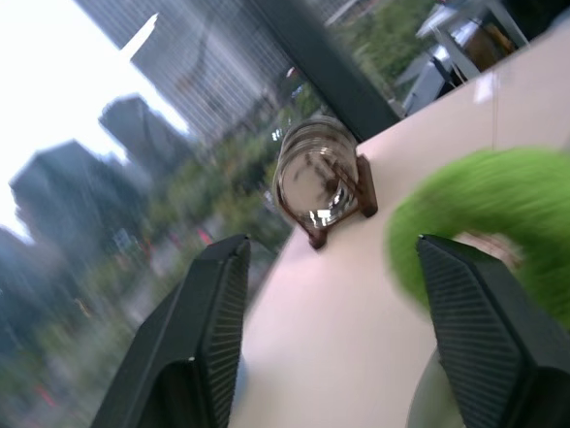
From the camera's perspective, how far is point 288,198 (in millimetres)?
629

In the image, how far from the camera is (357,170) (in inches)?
23.98

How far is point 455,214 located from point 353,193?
46.0 cm

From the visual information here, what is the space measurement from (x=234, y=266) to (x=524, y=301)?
5.5 cm

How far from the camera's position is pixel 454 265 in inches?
3.18

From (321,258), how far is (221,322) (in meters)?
0.518

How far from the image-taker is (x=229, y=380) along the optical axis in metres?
0.070

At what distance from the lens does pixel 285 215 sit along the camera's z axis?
2.094ft

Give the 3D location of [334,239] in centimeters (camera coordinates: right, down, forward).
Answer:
(7.7, 3.9, 59.0)

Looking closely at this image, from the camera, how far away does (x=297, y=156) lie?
0.609 meters

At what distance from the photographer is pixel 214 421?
0.064 m

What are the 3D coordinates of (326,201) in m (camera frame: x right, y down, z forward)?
(0.067, -0.021, 0.622)

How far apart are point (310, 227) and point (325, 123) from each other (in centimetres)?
18.7

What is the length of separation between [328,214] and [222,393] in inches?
22.16

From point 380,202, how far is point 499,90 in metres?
0.249

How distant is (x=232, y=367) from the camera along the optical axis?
0.072 meters

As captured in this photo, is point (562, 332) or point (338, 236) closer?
point (562, 332)

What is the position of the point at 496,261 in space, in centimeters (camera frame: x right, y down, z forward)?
(4.4, 1.0, 7.7)

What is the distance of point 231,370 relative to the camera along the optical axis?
72mm
